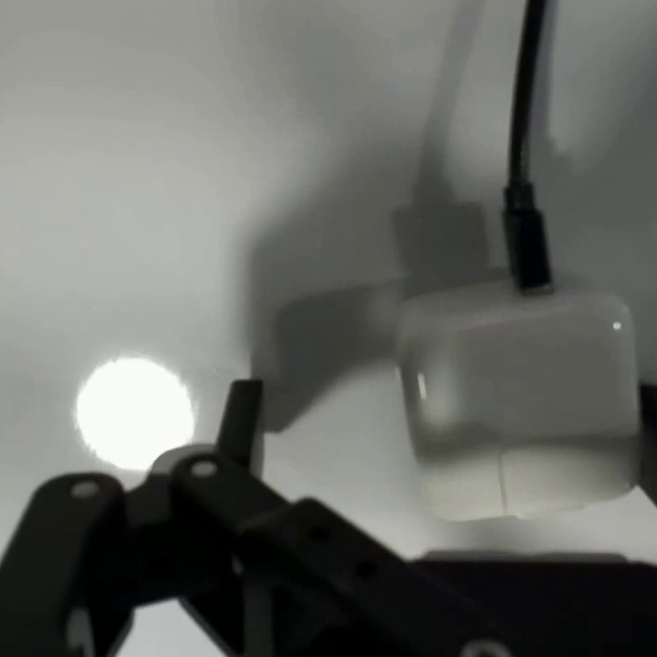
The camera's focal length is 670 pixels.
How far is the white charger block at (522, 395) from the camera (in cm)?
14.0
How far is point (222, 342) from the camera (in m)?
0.16
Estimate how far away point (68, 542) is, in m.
0.10
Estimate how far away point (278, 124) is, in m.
0.14
